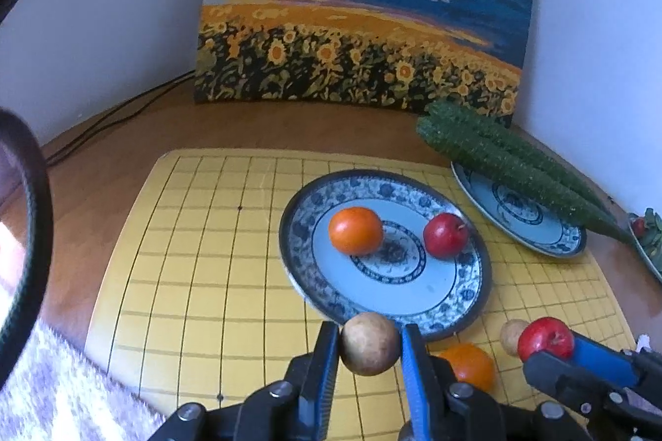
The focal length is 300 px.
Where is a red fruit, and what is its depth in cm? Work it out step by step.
Location: (446, 234)
Edge pixels: (428, 252), (461, 219)
Span in pixels = √((461 − 428)² + (252 − 219)²) = 47 px
Real span ≈ 3.3 cm
Distance from the camera = focal length × real span ÷ span in pixels = 300 × 3.3 ÷ 47 = 21.1 cm
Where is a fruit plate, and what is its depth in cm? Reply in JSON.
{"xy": [399, 283], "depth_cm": 19.5}
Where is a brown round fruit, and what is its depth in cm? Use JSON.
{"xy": [369, 336], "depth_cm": 11.1}
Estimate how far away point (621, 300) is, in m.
0.255
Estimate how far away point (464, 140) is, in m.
0.258
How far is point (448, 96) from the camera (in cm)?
39.7
